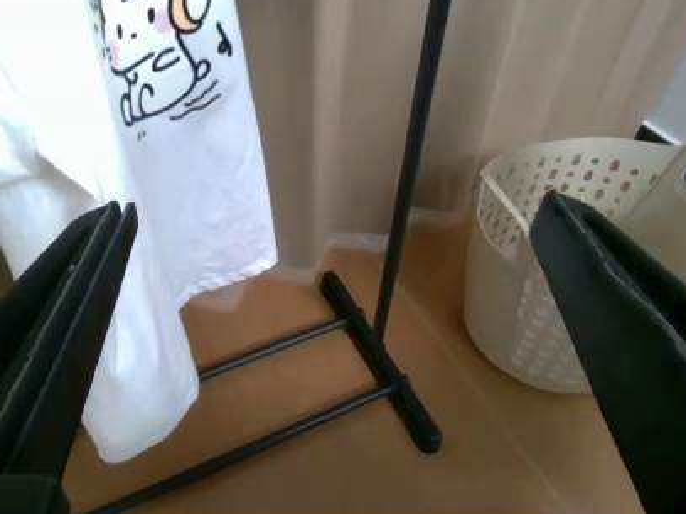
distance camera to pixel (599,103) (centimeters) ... 134.7
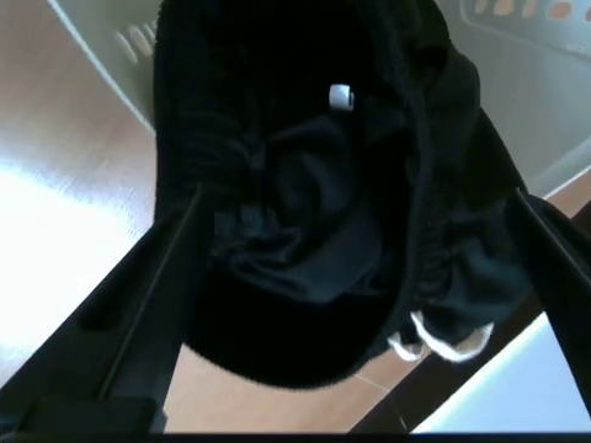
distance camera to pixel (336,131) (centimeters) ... 20.4
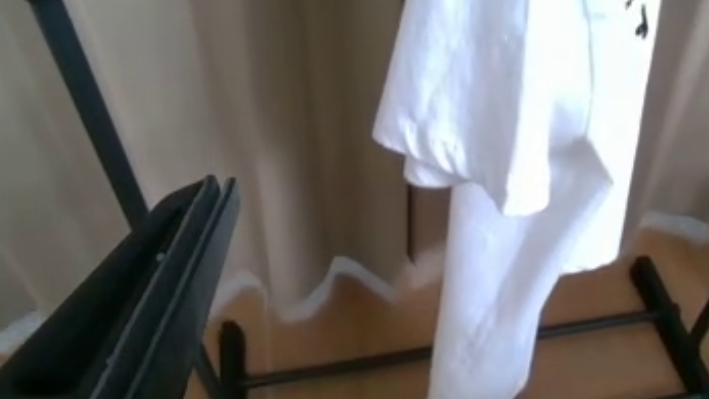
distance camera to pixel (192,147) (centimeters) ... 94.7
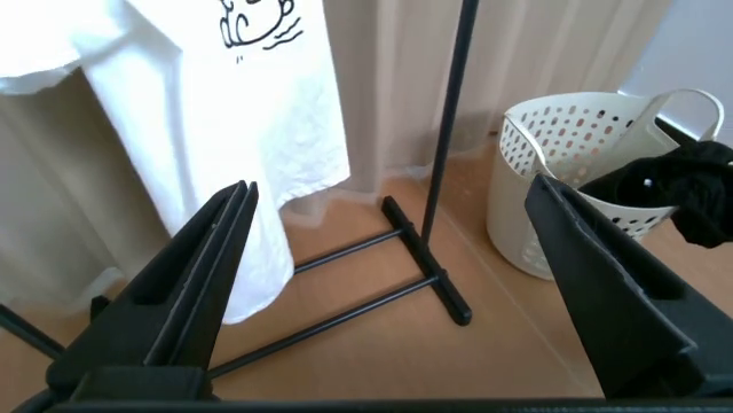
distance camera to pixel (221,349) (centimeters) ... 81.6
